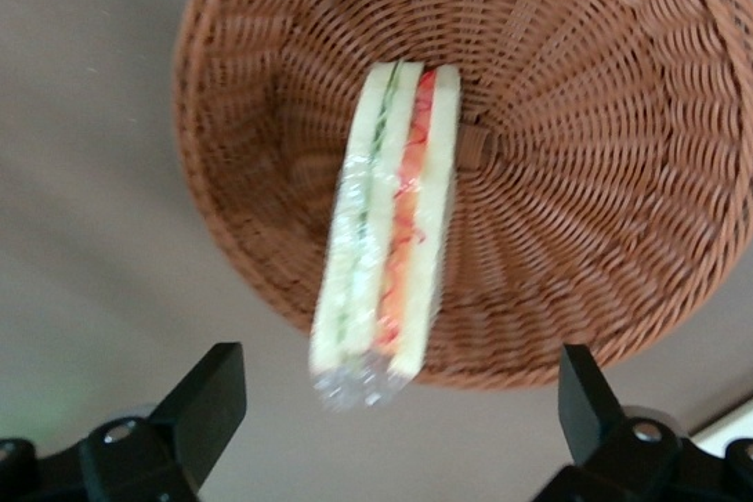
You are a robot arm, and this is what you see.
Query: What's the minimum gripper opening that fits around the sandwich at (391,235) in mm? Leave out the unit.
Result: 53
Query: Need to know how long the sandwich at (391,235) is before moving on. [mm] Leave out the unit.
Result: 162
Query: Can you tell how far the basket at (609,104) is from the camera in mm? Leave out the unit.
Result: 281
